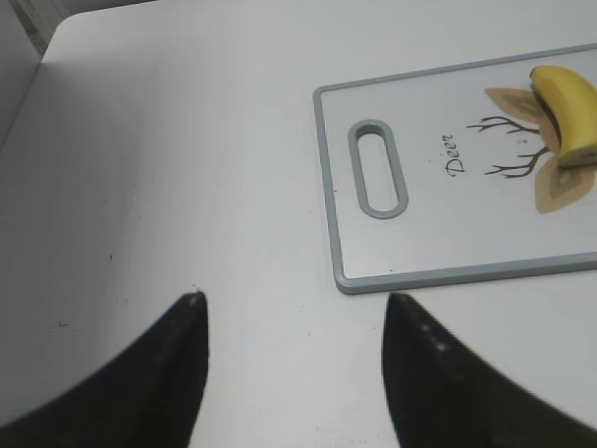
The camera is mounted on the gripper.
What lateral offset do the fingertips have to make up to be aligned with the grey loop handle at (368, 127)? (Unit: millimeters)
Right 71 millimeters.

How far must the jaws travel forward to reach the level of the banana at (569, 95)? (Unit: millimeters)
290 millimeters.

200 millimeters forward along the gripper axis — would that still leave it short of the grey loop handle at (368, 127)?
Yes.

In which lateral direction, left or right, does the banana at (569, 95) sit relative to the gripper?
Right.

